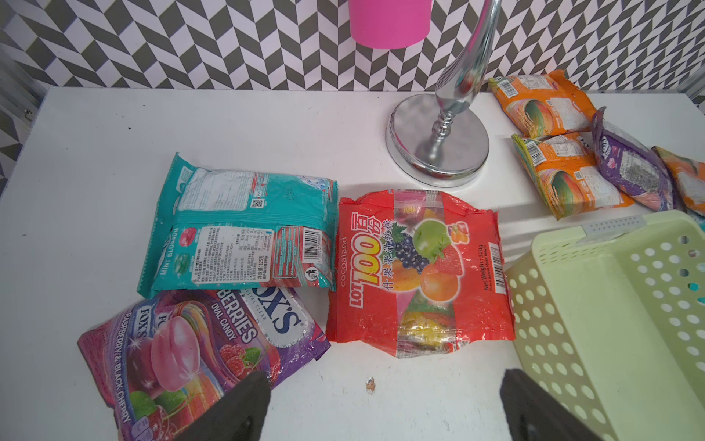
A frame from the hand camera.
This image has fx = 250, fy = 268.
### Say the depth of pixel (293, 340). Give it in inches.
8.4 in

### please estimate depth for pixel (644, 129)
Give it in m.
0.470 m

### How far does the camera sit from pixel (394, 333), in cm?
20.3 cm

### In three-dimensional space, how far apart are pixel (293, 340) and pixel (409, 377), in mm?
113 mm

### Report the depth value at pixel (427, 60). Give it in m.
0.378 m

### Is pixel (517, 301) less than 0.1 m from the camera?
no

